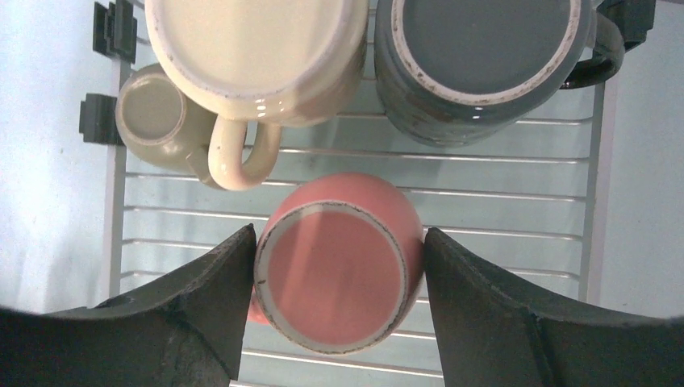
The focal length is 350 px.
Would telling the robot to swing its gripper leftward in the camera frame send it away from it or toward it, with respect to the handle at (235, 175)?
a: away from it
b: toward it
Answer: b: toward it
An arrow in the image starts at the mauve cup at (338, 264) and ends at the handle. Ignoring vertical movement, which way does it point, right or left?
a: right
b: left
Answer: b: left
